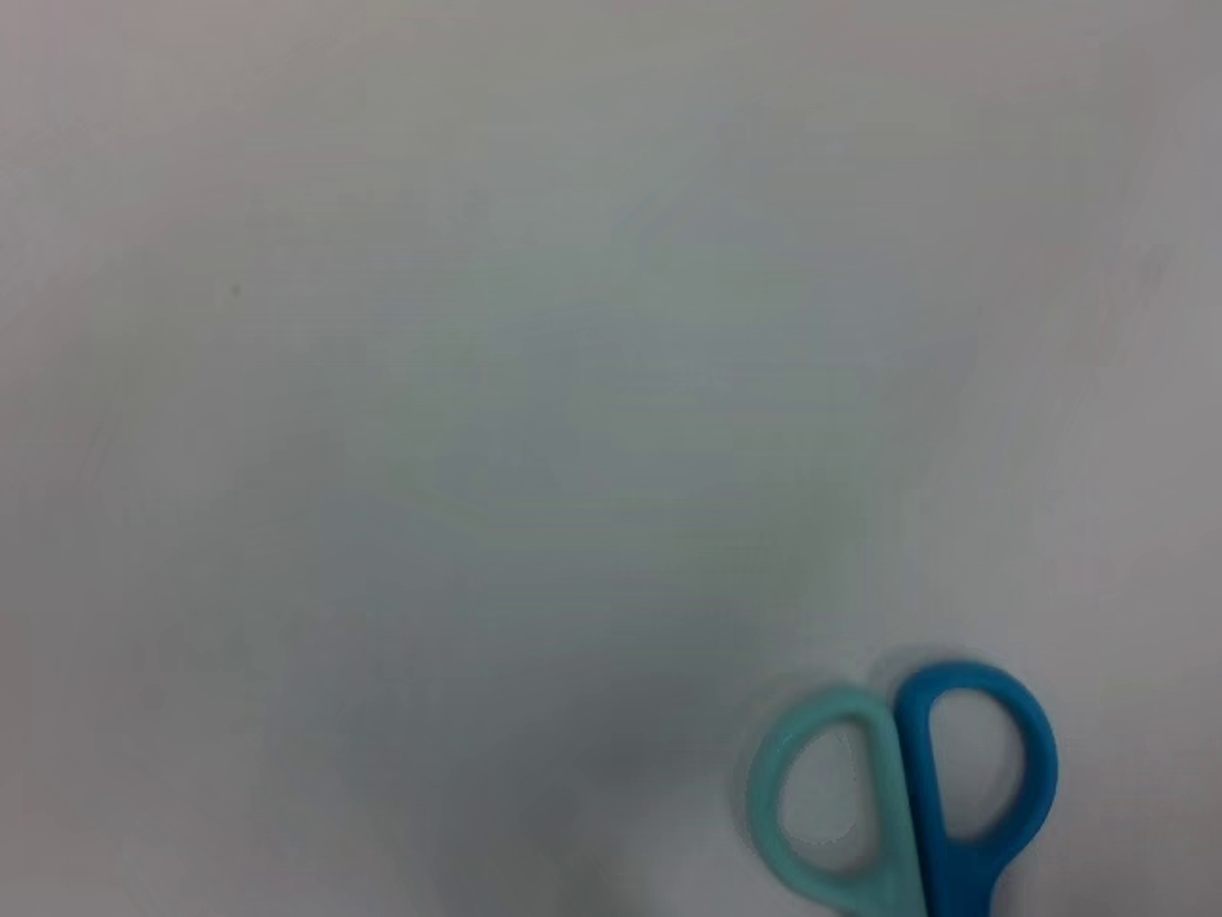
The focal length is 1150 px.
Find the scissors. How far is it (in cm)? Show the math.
Location: (923, 874)
Endpoints: (747, 789), (1054, 789)
Span in pixels = 1054 − 747 = 307 px
Real span ≈ 5.2 cm
Depth = focal length × real span ÷ span in pixels = 1150 × 5.2 ÷ 307 = 19.5 cm
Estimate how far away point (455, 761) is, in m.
0.182
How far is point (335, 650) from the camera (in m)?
0.178
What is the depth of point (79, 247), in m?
0.171
